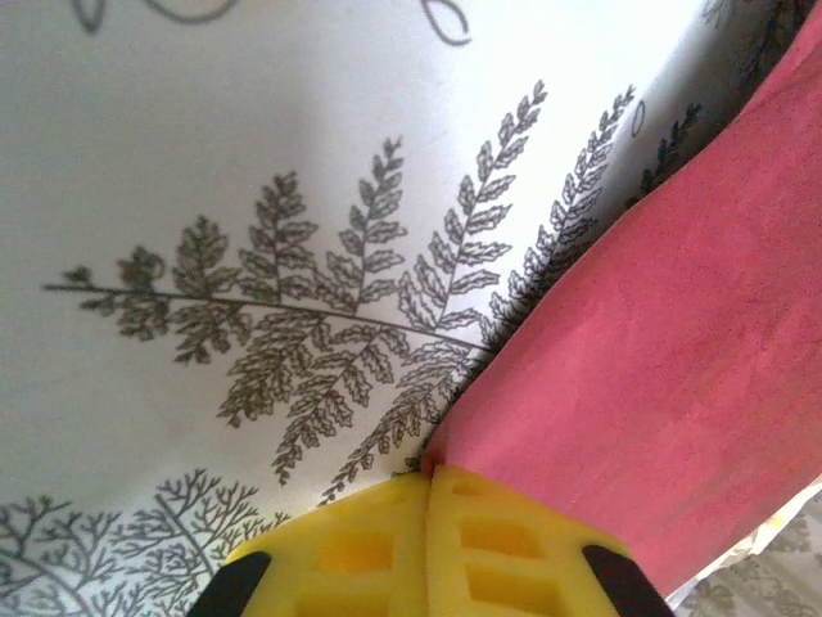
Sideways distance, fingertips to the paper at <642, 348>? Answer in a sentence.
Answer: That's 4.1 cm right.
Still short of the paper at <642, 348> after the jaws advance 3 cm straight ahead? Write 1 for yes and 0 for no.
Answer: 0
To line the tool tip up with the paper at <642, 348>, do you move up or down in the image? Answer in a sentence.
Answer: Shift up.
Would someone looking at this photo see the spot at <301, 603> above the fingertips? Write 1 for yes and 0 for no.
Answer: 0.
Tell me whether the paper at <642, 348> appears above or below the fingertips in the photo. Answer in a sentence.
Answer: The paper at <642, 348> appears above the fingertips in the photo.
